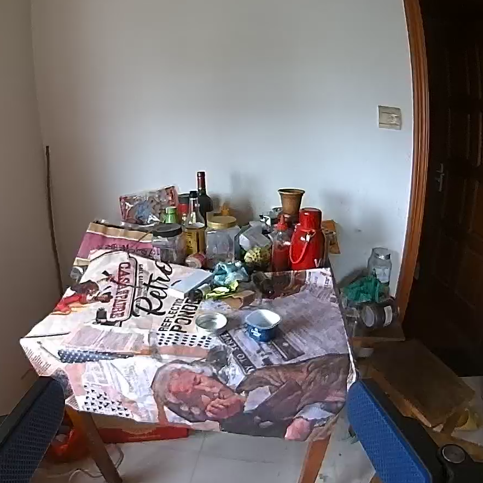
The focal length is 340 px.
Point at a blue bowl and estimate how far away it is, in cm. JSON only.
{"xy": [261, 323], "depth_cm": 72.6}
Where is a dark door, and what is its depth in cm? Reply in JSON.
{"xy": [475, 156], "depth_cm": 134.0}
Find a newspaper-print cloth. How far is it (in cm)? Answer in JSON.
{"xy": [115, 357], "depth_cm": 68.6}
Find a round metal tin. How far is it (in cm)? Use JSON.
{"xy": [211, 321], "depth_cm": 77.0}
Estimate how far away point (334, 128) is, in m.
1.03
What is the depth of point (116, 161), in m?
1.27
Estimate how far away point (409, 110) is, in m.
0.92
